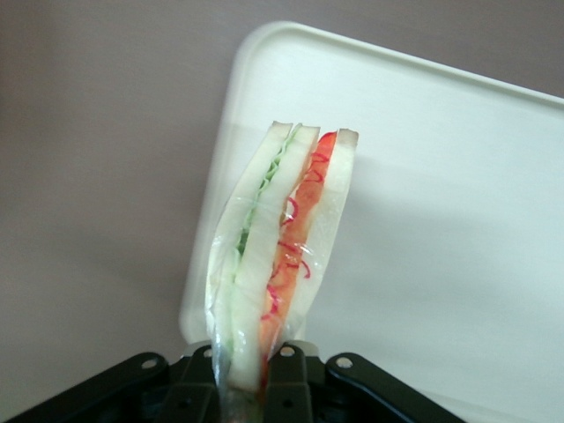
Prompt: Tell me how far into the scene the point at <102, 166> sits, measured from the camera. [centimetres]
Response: 26.8

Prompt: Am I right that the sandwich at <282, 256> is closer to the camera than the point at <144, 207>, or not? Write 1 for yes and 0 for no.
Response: 1

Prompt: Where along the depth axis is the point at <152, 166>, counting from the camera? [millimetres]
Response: 265

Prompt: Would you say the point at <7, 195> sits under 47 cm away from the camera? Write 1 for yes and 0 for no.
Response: 1

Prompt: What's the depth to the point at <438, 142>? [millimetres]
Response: 244

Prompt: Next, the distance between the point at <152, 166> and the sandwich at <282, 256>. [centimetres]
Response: 18.2

